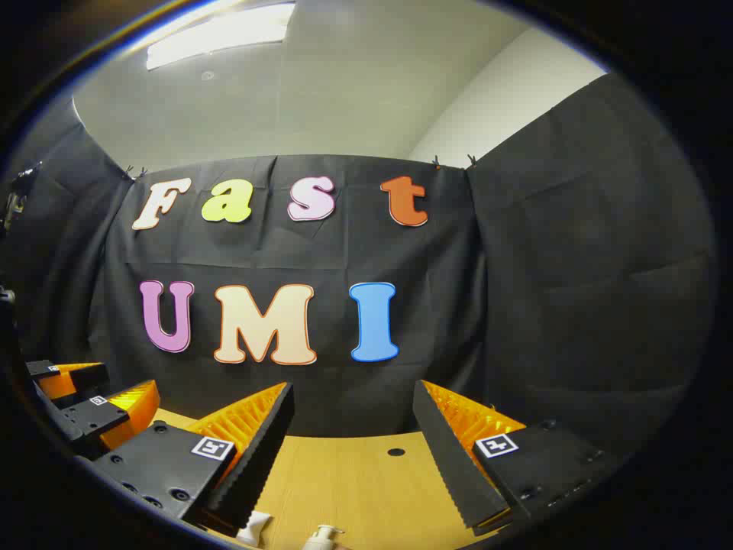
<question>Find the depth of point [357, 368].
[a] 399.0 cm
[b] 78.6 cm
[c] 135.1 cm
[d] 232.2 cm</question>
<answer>[b]</answer>
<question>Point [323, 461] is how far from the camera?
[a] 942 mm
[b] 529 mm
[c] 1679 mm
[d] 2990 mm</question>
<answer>[b]</answer>
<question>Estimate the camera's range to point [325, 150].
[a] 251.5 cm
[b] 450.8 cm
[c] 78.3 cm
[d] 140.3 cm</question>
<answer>[a]</answer>
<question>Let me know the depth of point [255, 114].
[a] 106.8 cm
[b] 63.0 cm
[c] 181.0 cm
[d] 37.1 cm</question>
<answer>[c]</answer>
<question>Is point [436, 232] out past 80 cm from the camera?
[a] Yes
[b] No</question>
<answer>[a]</answer>
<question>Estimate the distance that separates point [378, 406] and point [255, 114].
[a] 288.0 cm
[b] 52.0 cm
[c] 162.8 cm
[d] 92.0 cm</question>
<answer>[a]</answer>
